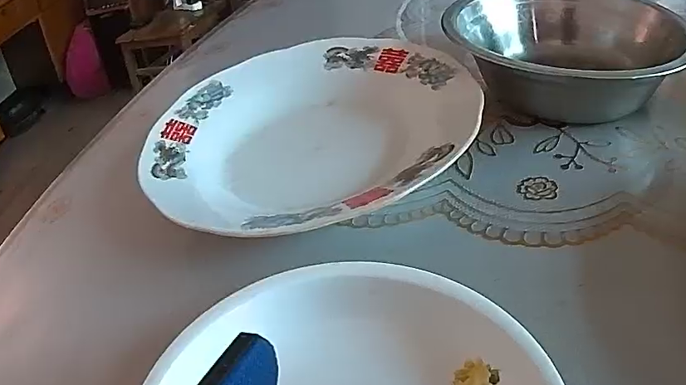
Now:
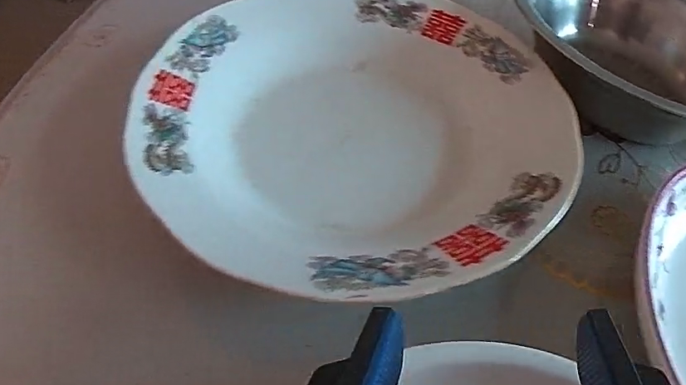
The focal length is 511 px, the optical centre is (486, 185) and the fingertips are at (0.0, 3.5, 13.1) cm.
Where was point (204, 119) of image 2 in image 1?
[201, 149]
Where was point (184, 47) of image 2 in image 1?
[190, 104]
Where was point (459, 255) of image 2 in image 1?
[355, 205]
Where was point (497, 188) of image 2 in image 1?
[410, 162]
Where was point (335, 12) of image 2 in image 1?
[309, 66]
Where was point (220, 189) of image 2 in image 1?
[205, 189]
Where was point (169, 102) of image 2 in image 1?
[175, 139]
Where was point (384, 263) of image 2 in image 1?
[299, 215]
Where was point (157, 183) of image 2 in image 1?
[157, 186]
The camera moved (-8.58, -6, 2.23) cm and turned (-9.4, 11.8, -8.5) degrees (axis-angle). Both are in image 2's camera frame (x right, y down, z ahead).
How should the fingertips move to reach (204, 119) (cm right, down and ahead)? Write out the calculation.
Same point in image 1: (201, 149)
Lens distortion: too large to triangulate
Depth ≈ 19.2 cm
Right of the camera ≈ -12.0 cm
Down from the camera ≈ -2.8 cm
From the fingertips = (right, down, depth) - fingertips = (-12.0, -2.8, 19.2) - (0.0, 3.5, 13.1) = (-12.0, -6.3, 6.1) cm
Between the fingers? no
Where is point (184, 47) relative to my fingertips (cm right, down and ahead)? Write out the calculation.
Same point in image 1: (190, 104)
Lens distortion: too large to triangulate
Depth ≈ 19.9 cm
Right of the camera ≈ -13.9 cm
Down from the camera ≈ -6.4 cm
From the fingertips = (right, down, depth) - fingertips = (-13.9, -6.4, 19.9) - (0.0, 3.5, 13.1) = (-13.9, -9.9, 6.8) cm
Between the fingers? no
